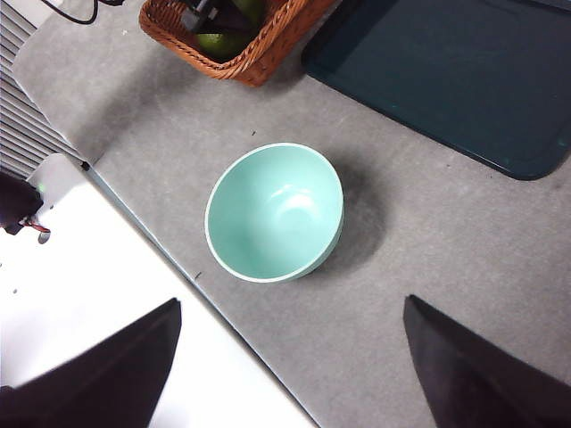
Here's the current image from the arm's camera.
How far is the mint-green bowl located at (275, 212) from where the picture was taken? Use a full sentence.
The mint-green bowl located at (275, 212) is at a depth of 38.0 centimetres.
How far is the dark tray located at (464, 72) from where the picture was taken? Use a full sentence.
The dark tray located at (464, 72) is at a depth of 36.3 centimetres.
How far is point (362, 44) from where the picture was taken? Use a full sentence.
Point (362, 44) is at a depth of 41.6 centimetres.
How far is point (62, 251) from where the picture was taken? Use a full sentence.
Point (62, 251) is at a depth of 46.8 centimetres.
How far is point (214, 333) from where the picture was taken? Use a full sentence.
Point (214, 333) is at a depth of 36.5 centimetres.
